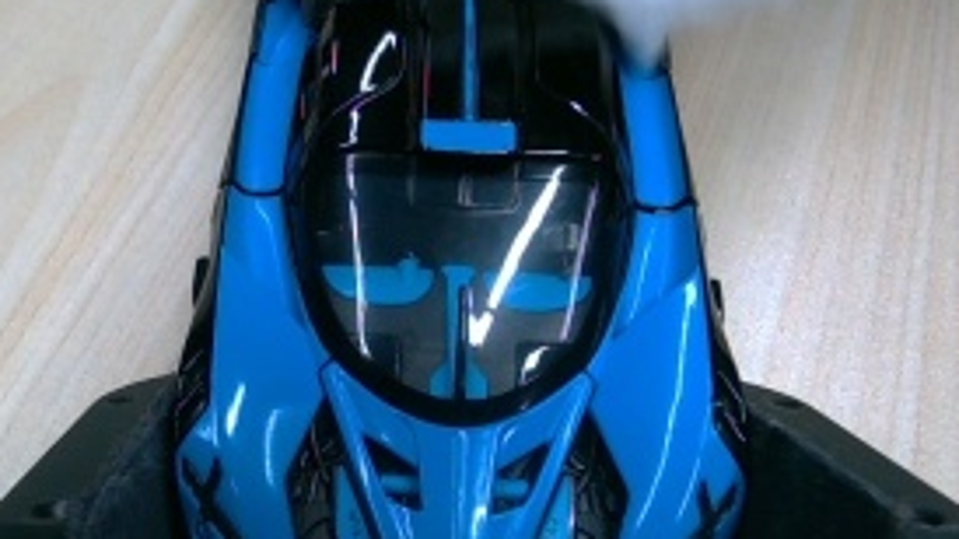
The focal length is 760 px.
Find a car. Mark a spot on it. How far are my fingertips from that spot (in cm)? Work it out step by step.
Where the fingertips would meet: pixel (439, 425), depth ≈ 11.4 cm
Car: pixel (460, 407), depth ≈ 8.1 cm
Forward = object depth - fingertip depth = 8.1 - 11.4 = -3.3 cm
Right of the fingertips ≈ -0.1 cm
Down from the fingertips ≈ -0.4 cm
Distance = √(forward² + right² + down²) = √((-3.3)² + (-0.1)² + (-0.4)²) = 3.3 cm
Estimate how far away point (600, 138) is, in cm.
9.0
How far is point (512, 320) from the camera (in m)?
0.084
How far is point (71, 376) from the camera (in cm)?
11.6
